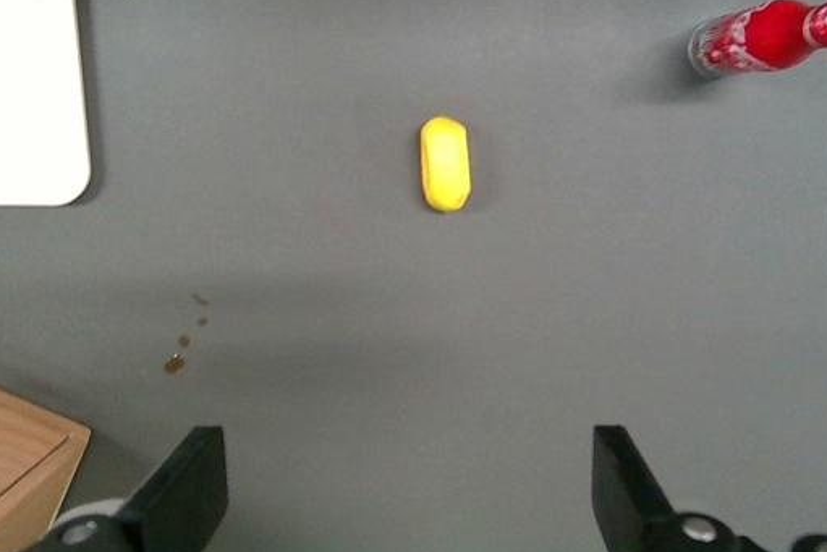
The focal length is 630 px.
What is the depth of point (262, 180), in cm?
57.3
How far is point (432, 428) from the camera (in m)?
0.62
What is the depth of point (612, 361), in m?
0.61
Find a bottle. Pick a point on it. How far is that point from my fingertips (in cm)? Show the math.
Where the fingertips would meet: pixel (402, 438), depth ≈ 15.5 cm
Bottle: pixel (766, 38), depth ≈ 44.0 cm
Ahead = object depth − fingertip depth = 44.0 − 15.5 = 28.5 cm
Right of the fingertips ≈ 24.1 cm
Down from the fingertips ≈ -18.6 cm
Straight-line distance = √(ahead² + right² + down²) = √(28.5² + 24.1² + (-18.6)²) = 41.7 cm
